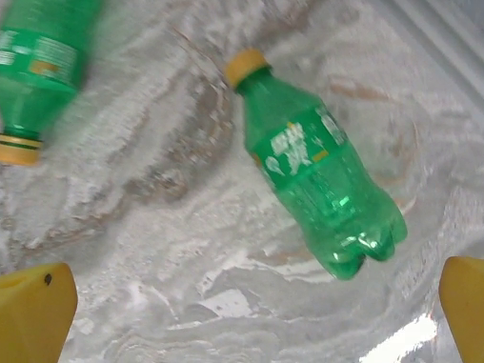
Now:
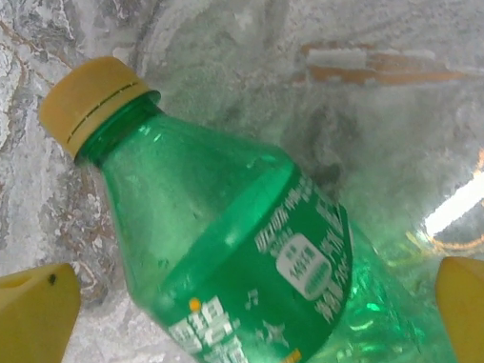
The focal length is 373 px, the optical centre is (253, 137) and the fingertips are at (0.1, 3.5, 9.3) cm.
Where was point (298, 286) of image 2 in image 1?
[328, 129]
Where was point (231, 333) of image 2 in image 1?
[301, 139]
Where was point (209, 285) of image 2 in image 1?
[296, 118]
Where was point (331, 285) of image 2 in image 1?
[340, 137]
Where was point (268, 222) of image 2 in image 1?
[318, 107]
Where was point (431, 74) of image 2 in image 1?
[381, 97]
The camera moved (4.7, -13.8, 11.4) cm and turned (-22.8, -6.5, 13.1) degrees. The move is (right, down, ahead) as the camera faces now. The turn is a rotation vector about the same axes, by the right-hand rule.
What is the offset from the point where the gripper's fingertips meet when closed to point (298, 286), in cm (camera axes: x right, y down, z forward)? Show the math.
Same point in image 1: (328, 129)
Lens distortion: small
Corrected for the turn = (328, 129) rotated by (22.8, 6.5, -13.1) degrees = (361, -57)
Parallax in y = -57 - 286 = -343 px
Pixels from centre = -57 - 137 = -194 px
Depth = (focal length · move down - pixels from centre · move ahead) / parallax = (373 · (-13.8) - (-194) · 11.4) / (-343) = (-5147.4 - (-2211.6)) / (-343) = -2935.8 / (-343) = 8.6 cm
Right of the camera = (x - centre x) · depth / focal length = (298 - 253) · 8.6 / 373 = 1.0 cm
Down from the camera = (y - centre y) · depth / focal length = (286 - 137) · 8.6 / 373 = 3.4 cm
From the fingertips = (right, down, depth) - fingertips = (1.0, 3.4, 8.6) - (0.1, 3.5, 9.3) = (0.9, -0.1, -0.7) cm
Between the fingers? yes
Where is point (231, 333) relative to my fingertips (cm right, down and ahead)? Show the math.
Same point in image 1: (301, 139)
Lens distortion: small
Corrected for the turn = (301, 139) rotated by (22.8, 6.5, -13.1) degrees = (332, -36)
Parallax in y = -36 - 333 = -369 px
Pixels from centre = -36 - 137 = -173 px
Depth = (focal length · move down - pixels from centre · move ahead) / parallax = (373 · (-13.8) - (-173) · 11.4) / (-369) = (-5147.4 - (-1972.2)) / (-369) = -3175.2 / (-369) = 8.6 cm
Right of the camera = (x - centre x) · depth / focal length = (231 - 253) · 8.6 / 373 = -0.5 cm
Down from the camera = (y - centre y) · depth / focal length = (333 - 137) · 8.6 / 373 = 4.5 cm
From the fingertips = (right, down, depth) - fingertips = (-0.5, 4.5, 8.6) - (0.1, 3.5, 9.3) = (-0.6, 1.0, -0.7) cm
Between the fingers? yes
